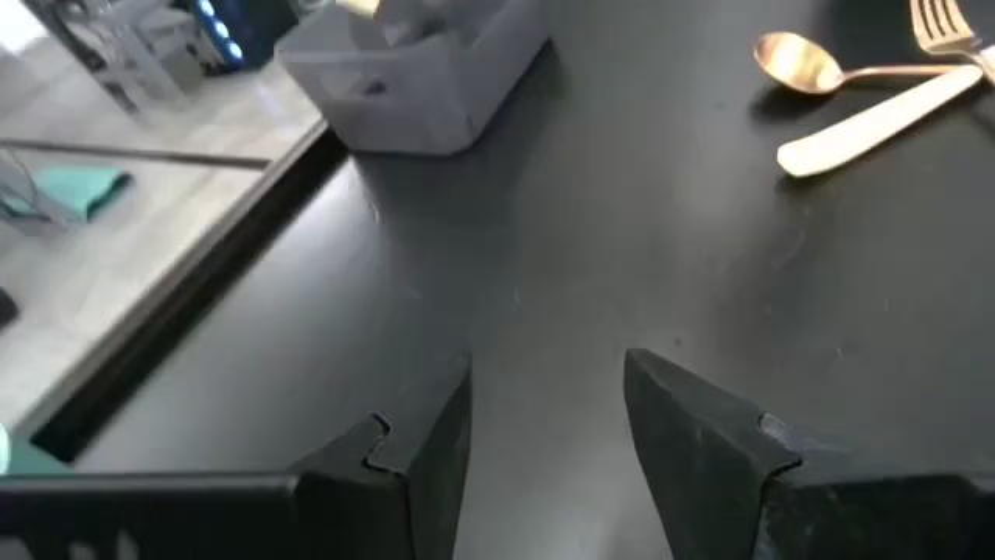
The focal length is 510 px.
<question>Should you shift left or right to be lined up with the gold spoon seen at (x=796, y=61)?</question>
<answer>right</answer>
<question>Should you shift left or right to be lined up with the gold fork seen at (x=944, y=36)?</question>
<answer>right</answer>
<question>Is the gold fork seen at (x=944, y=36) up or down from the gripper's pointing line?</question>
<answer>up</answer>
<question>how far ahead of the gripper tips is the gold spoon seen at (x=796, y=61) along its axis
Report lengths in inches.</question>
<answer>8.5 in</answer>
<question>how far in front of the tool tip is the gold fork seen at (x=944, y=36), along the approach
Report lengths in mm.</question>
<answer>209 mm</answer>
